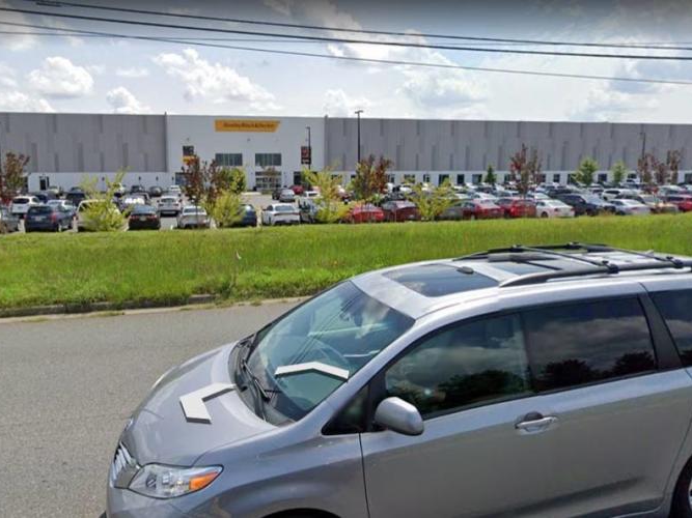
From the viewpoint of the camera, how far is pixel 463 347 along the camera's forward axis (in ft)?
8.59

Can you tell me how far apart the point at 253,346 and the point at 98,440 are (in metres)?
1.69

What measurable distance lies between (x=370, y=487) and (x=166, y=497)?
846 mm

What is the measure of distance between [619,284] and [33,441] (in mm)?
4157

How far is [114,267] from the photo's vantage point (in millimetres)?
10713

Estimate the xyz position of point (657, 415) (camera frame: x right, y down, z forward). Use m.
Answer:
(1.55, 0.78, 2.75)

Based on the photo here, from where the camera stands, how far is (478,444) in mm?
2489

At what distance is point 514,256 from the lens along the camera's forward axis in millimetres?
3695

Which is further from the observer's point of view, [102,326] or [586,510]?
[102,326]

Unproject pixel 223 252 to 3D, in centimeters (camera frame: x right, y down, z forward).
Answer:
(-273, -15, 1249)

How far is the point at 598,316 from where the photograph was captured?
9.33ft

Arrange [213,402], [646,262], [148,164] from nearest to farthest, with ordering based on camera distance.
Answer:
[213,402] < [646,262] < [148,164]

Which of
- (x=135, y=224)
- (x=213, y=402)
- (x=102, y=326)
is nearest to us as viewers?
(x=213, y=402)

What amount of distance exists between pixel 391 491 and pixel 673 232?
1546 centimetres

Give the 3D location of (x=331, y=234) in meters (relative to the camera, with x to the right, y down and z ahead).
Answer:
(-0.41, -0.69, 15.89)

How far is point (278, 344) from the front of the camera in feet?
10.6

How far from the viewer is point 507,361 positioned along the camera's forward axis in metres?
2.66

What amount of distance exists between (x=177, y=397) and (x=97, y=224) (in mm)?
21089

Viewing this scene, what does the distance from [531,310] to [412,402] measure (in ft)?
2.49

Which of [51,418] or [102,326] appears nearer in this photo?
[51,418]

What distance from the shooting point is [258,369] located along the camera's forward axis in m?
3.03

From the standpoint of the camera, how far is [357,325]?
2974 mm

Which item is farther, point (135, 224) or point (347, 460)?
point (135, 224)
